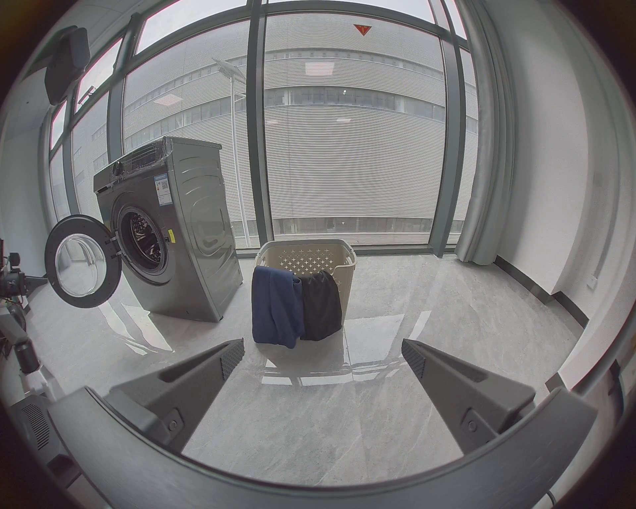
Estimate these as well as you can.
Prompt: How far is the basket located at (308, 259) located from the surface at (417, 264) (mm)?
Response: About 962 millimeters.

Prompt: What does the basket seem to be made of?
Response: It seems to be made of plastic.

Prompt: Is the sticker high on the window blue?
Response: No, it's a reddish-orange triangle.

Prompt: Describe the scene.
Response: A room with a shiny grey tiled floor has tall windows looking out on a large building. A dark washing machine stands on the left, and a light-coloured basket with dark clothes hanging over its edge sits near the middle. The gripper's two dark jaws reach in from the bottom.

